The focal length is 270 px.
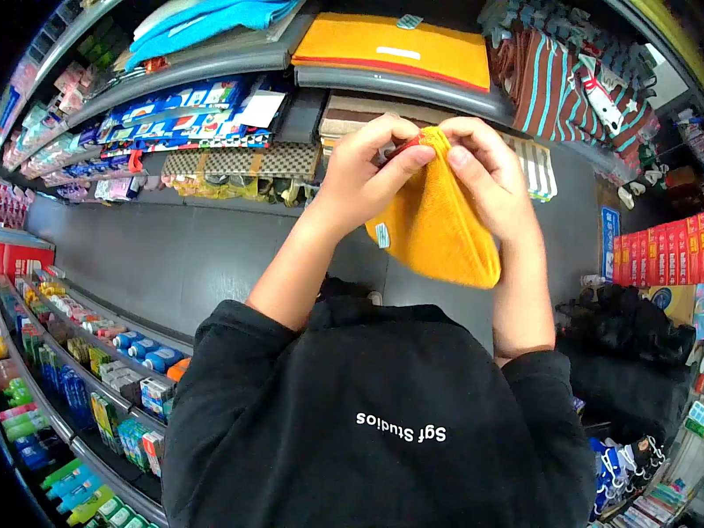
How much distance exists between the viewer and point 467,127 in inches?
7.29

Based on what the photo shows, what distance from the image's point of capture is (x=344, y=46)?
1.192 feet

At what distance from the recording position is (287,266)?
0.27 m

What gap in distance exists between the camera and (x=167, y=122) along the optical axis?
0.59 metres

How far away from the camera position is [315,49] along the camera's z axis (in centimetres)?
36.5

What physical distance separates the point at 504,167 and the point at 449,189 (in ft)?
0.17

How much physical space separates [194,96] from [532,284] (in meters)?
0.75

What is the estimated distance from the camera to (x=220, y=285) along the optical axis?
1.63 m

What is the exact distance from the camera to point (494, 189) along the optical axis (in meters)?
0.18

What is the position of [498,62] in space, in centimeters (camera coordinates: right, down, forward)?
(25.6, -37.6, 33.9)

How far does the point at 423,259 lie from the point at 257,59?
0.44 m

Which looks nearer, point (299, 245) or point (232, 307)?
point (299, 245)

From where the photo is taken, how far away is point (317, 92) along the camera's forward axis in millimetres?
608

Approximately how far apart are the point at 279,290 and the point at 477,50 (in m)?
0.55

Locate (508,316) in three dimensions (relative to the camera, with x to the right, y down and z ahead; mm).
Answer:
(183, 62, 277)

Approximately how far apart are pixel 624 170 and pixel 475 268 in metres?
2.56

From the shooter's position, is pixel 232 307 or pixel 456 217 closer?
pixel 456 217

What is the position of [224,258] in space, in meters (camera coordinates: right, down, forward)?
(-0.841, -0.038, 1.648)

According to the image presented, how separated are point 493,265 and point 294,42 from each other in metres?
0.48

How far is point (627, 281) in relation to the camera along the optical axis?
45.18 inches
